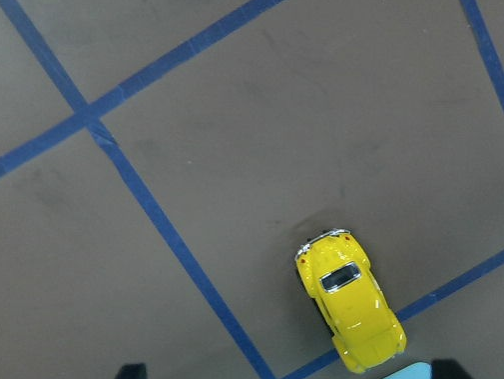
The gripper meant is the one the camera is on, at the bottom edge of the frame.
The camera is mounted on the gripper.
Operator: Lining up with the yellow beetle car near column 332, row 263 — what's the left/right and up/down move for the gripper?
Robot: right 40 millimeters / up 4 millimeters
Operator: Along the approach vector, what's the offset from the TCP to the yellow beetle car?
Robot: about 139 millimeters
